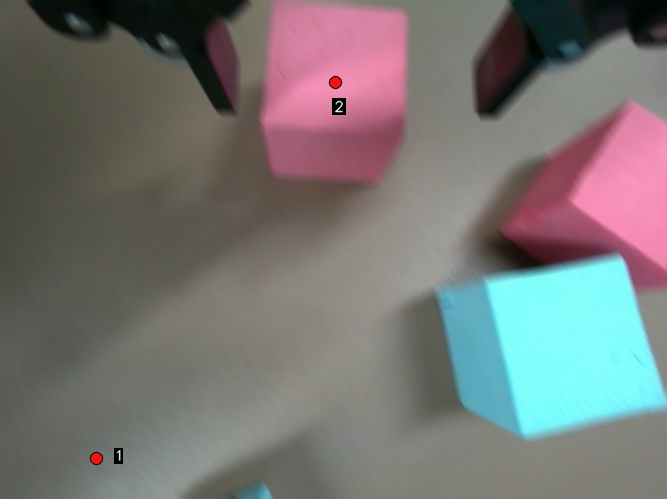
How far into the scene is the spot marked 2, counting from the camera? The spot marked 2 appears at a camera distance of 170 mm.
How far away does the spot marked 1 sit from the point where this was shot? The z-distance from the camera to the spot marked 1 is 190 mm.
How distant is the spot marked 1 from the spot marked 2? The 3D distance between the spot marked 2 and the spot marked 1 comes to 205 mm.
